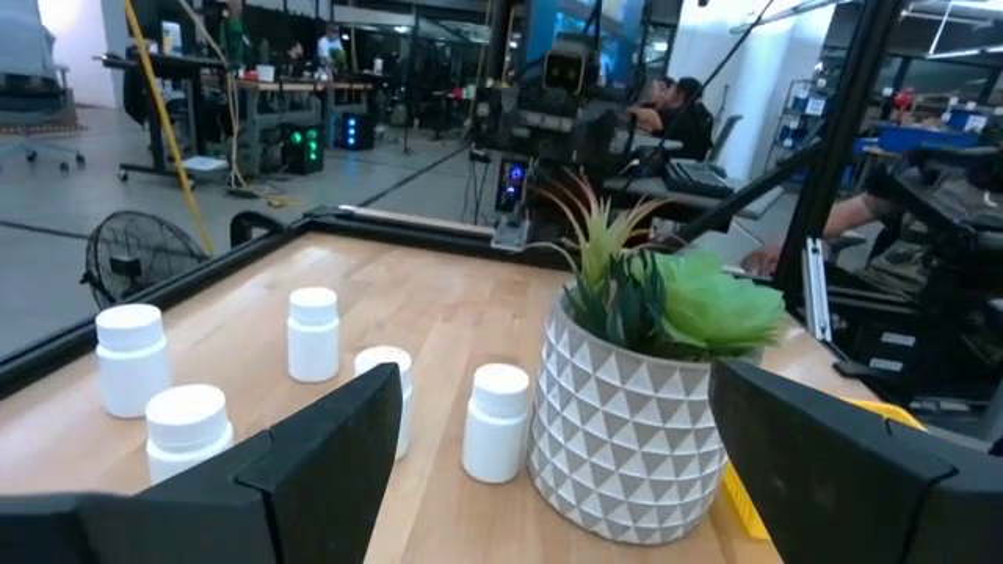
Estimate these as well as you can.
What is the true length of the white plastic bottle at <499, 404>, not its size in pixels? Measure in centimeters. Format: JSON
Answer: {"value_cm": 8.0}
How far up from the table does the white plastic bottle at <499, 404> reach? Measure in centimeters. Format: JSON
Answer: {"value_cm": 7.4}
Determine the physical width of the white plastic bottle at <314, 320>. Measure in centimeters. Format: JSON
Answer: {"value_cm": 3.7}
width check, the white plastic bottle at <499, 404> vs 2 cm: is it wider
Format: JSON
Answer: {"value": true}
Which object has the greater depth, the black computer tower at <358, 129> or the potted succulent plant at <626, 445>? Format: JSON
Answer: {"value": "black computer tower"}
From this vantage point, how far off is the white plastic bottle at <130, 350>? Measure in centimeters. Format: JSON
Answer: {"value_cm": 33.4}
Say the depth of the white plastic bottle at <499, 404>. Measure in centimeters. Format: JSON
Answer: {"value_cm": 31.5}
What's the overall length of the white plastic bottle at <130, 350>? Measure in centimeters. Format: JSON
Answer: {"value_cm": 7.8}
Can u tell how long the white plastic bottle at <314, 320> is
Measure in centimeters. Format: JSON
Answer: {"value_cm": 7.8}
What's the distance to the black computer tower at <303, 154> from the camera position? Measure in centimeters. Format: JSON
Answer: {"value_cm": 465.5}
